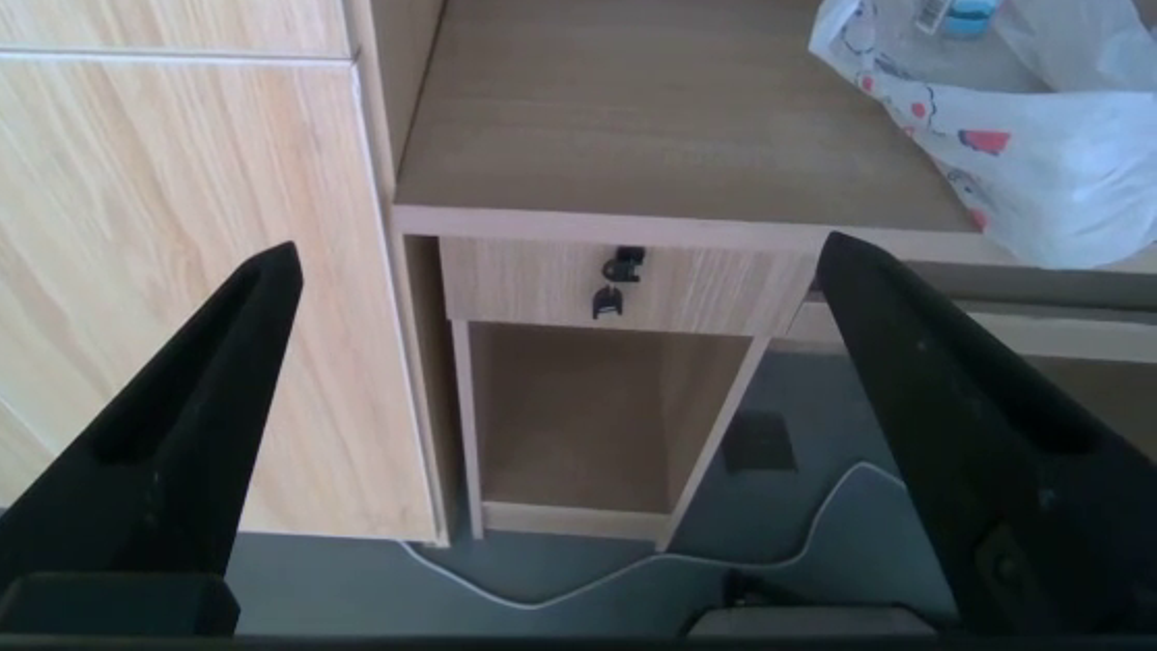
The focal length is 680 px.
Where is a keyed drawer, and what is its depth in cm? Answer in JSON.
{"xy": [708, 291], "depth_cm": 55.0}
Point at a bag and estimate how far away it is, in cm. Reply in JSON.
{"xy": [1025, 102], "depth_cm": 40.8}
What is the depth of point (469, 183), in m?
0.500
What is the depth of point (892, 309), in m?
0.104
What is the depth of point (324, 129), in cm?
43.5
